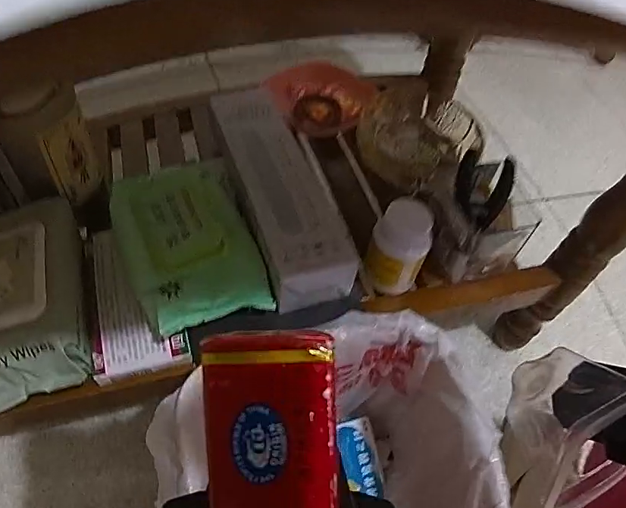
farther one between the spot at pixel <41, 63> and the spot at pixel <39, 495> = the spot at pixel <39, 495>
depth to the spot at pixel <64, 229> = 370 millimetres
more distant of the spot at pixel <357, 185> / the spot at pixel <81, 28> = the spot at pixel <357, 185>
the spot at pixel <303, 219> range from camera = 385 millimetres
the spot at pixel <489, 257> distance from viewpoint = 424 millimetres
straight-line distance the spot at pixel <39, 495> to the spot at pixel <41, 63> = 559 millimetres
